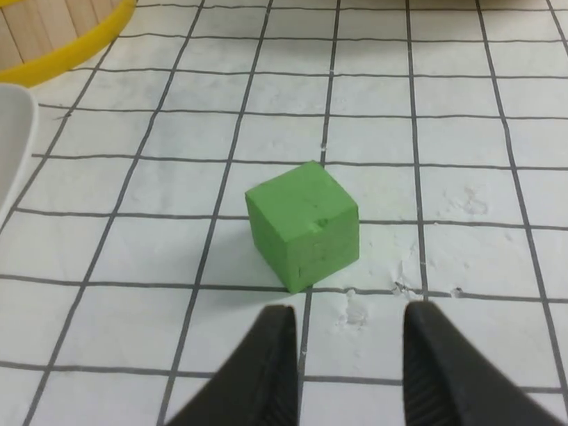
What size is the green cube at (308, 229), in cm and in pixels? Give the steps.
Physical size ≈ 4.4 cm
Endpoints: (278, 175), (333, 273)
Size in pixels = √((333 − 278)² + (273 − 175)²) = 112 px
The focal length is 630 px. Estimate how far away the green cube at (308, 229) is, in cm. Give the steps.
Distance from the camera = focal length × physical size / size in pixels = 630 × 4.4 / 112 = 24.8 cm
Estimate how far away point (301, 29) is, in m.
0.392
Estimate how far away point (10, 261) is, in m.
0.265
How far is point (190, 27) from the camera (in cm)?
39.7
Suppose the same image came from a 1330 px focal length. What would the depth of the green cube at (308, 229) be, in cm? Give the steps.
Distance from the camera = focal length × physical size / size in pixels = 1330 × 4.4 / 112 = 52.3 cm
